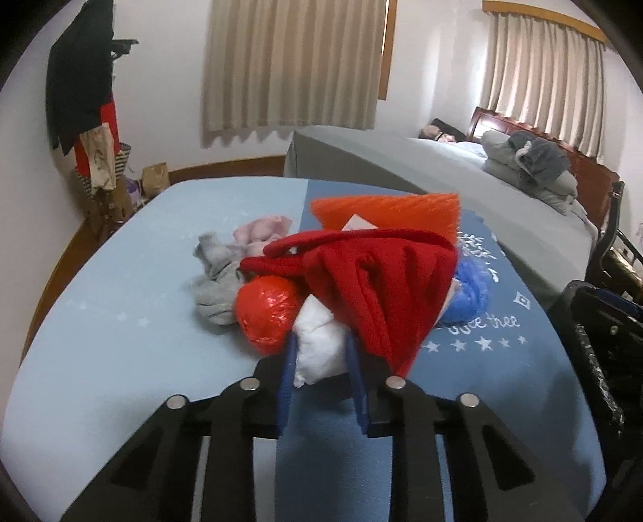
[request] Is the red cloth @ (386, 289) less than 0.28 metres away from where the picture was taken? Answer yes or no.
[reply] yes
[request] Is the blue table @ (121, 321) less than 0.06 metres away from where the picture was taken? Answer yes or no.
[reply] no
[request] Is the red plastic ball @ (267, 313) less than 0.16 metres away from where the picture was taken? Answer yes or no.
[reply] yes
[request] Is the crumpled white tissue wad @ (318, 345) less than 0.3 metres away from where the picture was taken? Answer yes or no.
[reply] yes
